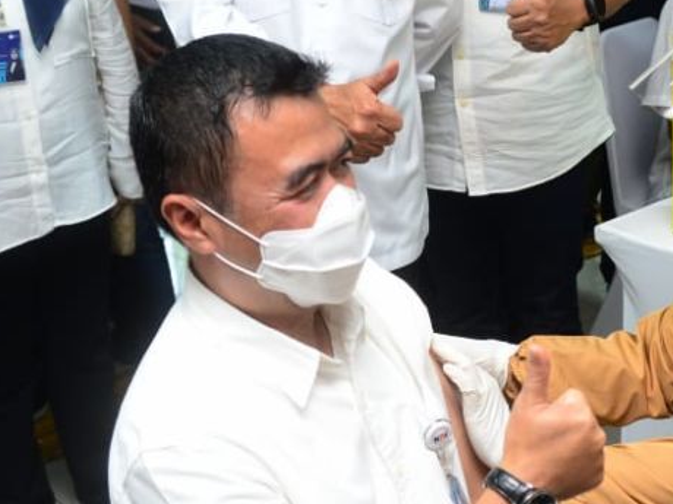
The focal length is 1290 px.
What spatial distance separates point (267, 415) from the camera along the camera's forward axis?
1345 millimetres

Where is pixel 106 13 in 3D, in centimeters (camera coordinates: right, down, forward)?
(-45, -47, 261)

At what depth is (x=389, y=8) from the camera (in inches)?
92.4

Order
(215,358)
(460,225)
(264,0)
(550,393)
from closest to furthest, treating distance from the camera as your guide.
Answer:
(215,358)
(550,393)
(264,0)
(460,225)

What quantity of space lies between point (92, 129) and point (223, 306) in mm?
1260

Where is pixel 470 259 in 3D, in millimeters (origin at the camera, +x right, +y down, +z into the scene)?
(290, 16, 2790)

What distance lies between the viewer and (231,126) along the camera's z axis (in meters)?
1.39

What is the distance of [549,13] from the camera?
88.2 inches

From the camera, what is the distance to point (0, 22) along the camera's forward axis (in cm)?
242

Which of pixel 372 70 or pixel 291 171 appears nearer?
pixel 291 171

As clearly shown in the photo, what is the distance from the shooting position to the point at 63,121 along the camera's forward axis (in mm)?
2537

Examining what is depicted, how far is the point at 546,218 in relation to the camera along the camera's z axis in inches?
108

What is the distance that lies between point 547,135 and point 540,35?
440 mm

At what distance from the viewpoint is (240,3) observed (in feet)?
7.54

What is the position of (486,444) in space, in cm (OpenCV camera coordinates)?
(19, 24, 162)

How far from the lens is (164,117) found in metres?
1.42

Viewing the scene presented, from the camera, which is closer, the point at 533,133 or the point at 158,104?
the point at 158,104

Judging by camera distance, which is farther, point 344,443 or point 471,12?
point 471,12

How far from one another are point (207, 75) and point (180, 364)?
307 mm

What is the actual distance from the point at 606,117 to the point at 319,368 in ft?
5.15

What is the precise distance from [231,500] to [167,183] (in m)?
0.38

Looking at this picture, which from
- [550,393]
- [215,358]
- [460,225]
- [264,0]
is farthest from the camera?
[460,225]

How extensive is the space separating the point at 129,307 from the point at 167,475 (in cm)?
233
